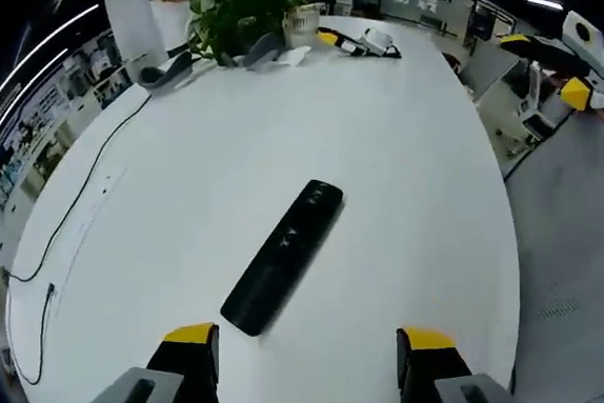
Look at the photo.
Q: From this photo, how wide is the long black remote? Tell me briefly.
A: 3.7 centimetres or so.
